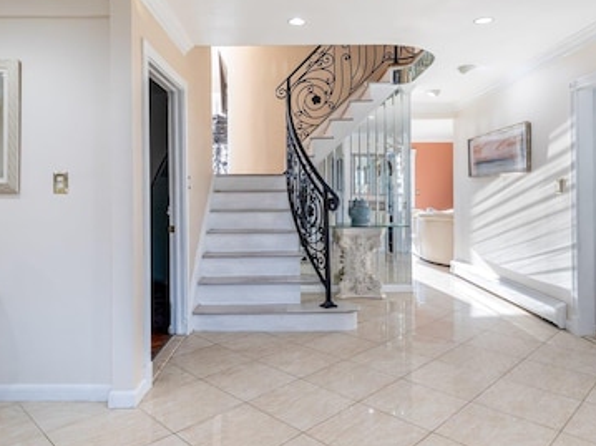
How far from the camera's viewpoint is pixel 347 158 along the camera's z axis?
5913 mm

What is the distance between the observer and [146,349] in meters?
2.82

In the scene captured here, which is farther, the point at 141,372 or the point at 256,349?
the point at 256,349

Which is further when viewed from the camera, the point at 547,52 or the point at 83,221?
the point at 547,52

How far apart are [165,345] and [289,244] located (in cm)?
164

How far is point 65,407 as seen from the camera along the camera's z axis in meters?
2.60

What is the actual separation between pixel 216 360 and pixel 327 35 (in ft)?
9.12

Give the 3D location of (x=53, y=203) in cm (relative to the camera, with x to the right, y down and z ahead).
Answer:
(-150, -13, 260)

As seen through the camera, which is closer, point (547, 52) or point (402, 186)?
point (547, 52)

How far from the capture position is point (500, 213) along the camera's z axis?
504 cm

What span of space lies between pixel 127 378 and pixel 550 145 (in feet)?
13.5

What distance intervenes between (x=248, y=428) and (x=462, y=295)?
3586mm

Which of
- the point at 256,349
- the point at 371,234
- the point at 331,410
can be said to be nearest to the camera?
the point at 331,410

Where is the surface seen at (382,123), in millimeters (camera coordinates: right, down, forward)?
(1124, -1340, 5520)

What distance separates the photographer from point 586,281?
3.70 metres

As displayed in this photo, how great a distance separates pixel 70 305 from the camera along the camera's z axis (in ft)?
8.68

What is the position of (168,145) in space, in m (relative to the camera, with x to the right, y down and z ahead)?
(-1.19, -0.73, 3.85)

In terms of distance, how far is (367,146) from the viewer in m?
5.64

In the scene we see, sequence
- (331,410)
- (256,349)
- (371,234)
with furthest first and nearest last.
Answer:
(371,234)
(256,349)
(331,410)

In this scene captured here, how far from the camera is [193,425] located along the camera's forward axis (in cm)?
238

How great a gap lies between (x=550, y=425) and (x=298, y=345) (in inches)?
72.0

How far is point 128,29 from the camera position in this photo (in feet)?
8.00

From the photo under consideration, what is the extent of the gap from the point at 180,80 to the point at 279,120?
3.44 m
